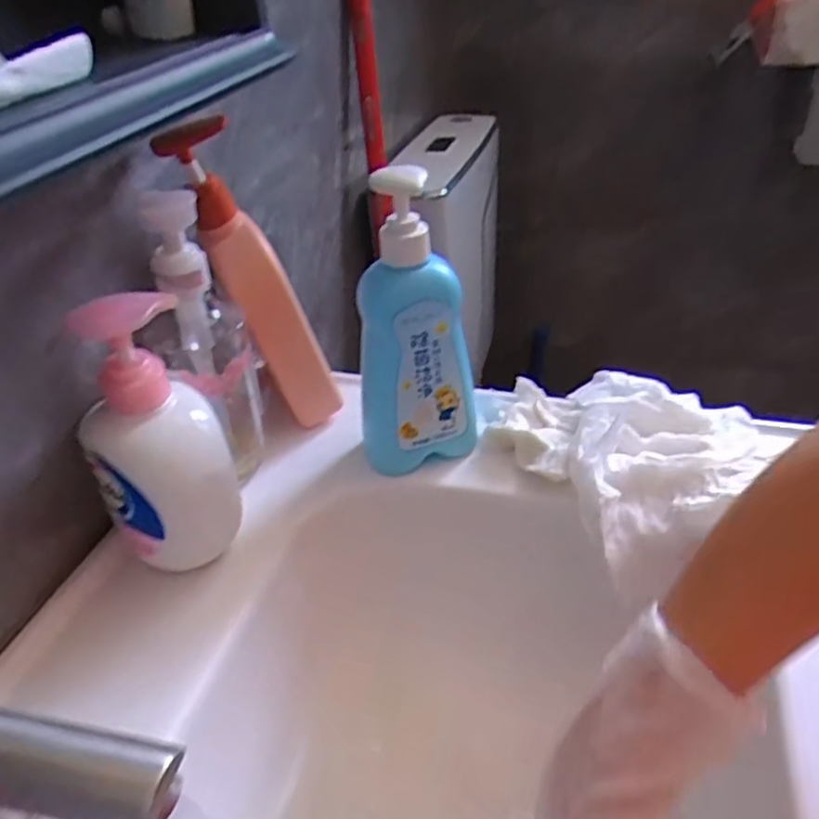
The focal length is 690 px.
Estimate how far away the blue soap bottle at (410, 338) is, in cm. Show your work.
Edge pixels: (393, 164), (419, 466)
Real size ≈ 20.4 cm
Size in pixels = sqrt((419 - 393)^2 + (466 - 164)^2) = 303 px
Depth = focal length * real size / size in pixels = 690 * 20.4 / 303 = 46.5 cm
